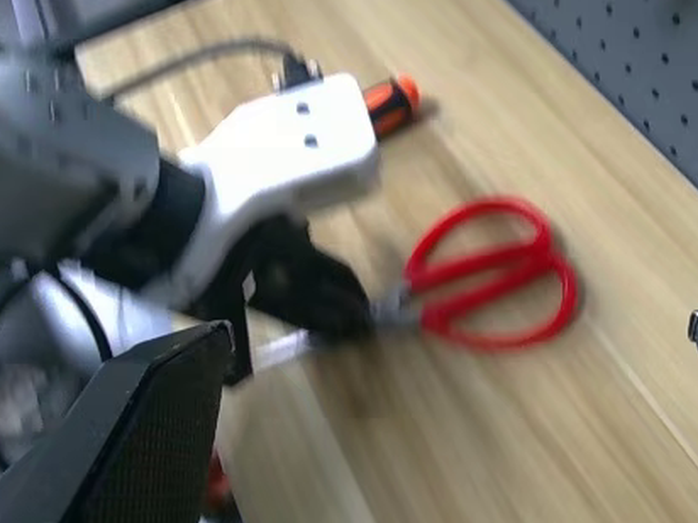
Scanning the image column by column from right to left, which do you reach first, the red-handled scissors at (522, 261) or the screwdriver at (395, 97)?
the red-handled scissors
Which piece, right or left, would the screwdriver at (395, 97) land in if the picture were sliced top to bottom at a point between the screwdriver at (395, 97) and the red-handled scissors at (522, 261)?
left
